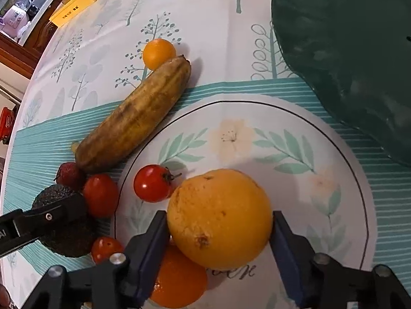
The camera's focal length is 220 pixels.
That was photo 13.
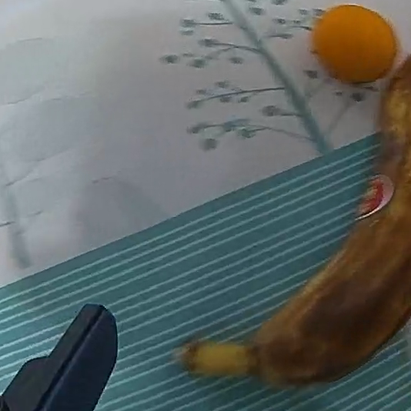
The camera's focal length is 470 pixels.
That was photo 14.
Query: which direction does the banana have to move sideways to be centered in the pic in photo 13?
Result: right
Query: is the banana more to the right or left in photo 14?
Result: right
